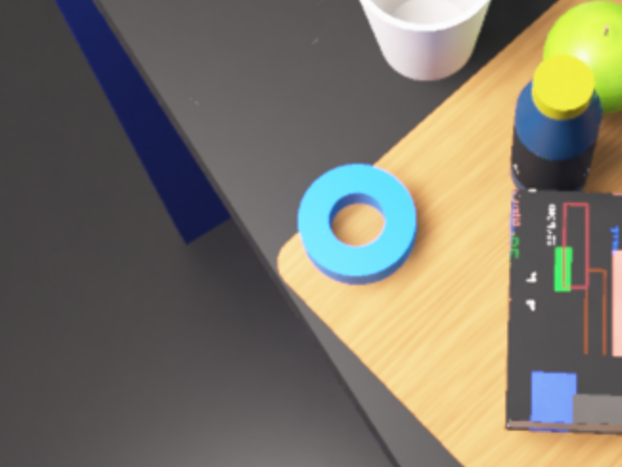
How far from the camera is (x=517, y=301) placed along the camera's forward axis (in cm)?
82.2

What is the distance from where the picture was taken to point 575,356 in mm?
810

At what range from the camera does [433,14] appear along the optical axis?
2.980 feet

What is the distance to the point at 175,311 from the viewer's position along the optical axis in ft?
5.858

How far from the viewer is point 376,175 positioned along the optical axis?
86.1 centimetres

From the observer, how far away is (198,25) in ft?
3.031

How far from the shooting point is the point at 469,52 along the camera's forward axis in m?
0.889
